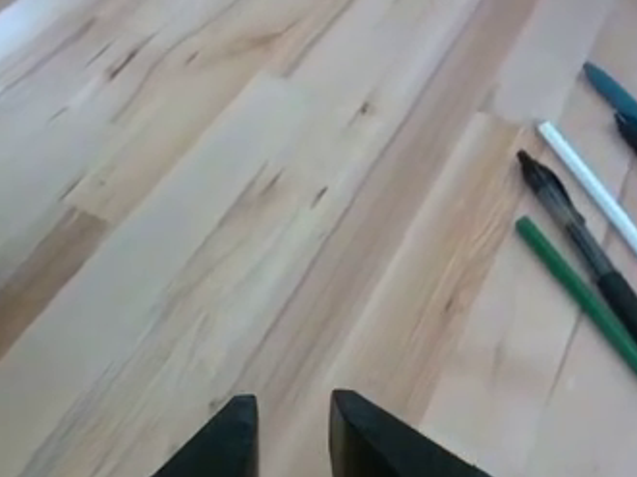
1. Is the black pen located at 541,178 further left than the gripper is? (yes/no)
no
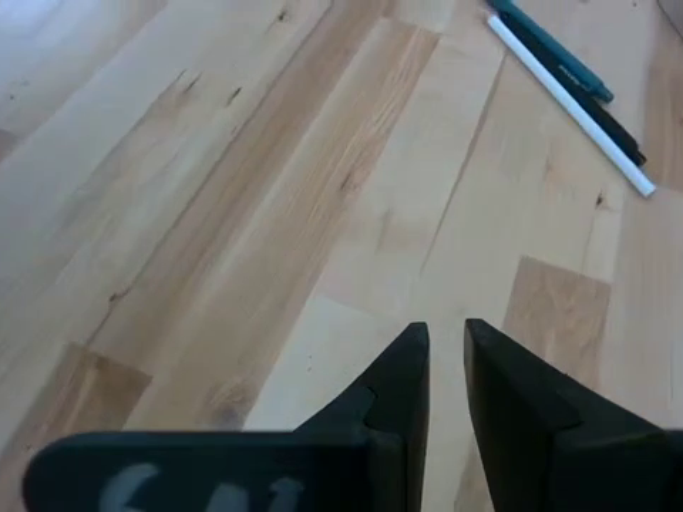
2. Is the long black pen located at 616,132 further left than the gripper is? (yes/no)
no
